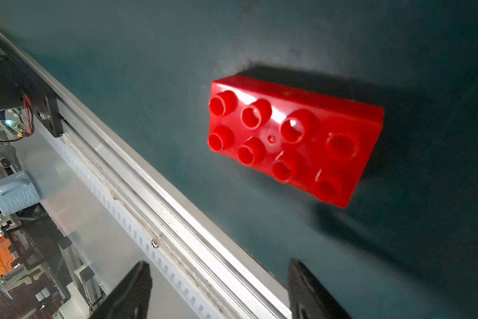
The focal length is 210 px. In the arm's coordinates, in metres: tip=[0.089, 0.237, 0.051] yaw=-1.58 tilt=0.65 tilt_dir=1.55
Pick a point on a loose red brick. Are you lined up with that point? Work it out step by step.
Loose red brick: pixel (295, 141)
Where the gripper would land, going straight down: (265, 217)
Error right in the picture ≈ 0.015 m
Error up in the picture ≈ 0.059 m
Picture right, in the arm's axes = (cos(yaw), sin(yaw)) = (cos(-1.58), sin(-1.58)) = (-0.009, -1.000)
Picture up, in the arm's axes = (-sin(yaw), cos(yaw)) = (1.000, -0.009)
Move = error right × picture right + error up × picture up = 0.015 × (-0.009, -1.000) + 0.059 × (1.000, -0.009) = (0.059, -0.016) m
Target = tip + move = (0.089, 0.237) + (0.059, -0.016) = (0.148, 0.221) m
Length of the move = √(0.059² + (-0.016)²) = 0.061 m
Lined up (within 0.02 m)? 0.061 ≥ 0.02, so no
